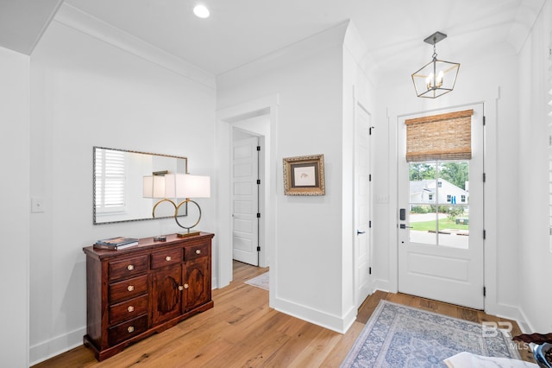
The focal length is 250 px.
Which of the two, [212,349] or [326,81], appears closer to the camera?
[212,349]

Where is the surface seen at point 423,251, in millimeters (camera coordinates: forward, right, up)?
(3168, 1836, -845)

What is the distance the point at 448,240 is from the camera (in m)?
3.02

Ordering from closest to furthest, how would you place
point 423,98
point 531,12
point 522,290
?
point 531,12
point 522,290
point 423,98

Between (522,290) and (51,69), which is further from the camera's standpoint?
(522,290)

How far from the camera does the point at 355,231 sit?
271cm

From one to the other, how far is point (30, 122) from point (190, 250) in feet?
5.61

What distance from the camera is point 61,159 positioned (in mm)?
2152

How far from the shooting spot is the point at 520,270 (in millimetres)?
2562

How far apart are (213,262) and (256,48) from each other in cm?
272

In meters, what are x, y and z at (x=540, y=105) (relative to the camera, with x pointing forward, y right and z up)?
(2.06, 2.15, 0.63)

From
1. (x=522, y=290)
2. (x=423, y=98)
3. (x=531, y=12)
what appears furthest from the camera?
(x=423, y=98)

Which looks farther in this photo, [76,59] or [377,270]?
[377,270]

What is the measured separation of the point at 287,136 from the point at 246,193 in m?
2.02

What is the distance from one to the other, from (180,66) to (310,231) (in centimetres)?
247

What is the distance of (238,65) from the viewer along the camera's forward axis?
3.15 meters

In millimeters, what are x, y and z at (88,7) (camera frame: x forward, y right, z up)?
(2162, -1598, 1503)

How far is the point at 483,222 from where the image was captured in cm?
281

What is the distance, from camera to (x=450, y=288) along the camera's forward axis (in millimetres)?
2986

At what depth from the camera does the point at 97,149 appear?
235 cm

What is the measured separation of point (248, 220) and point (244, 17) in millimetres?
3137

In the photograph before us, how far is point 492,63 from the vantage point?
2.75m

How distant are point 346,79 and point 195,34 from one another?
1579 millimetres
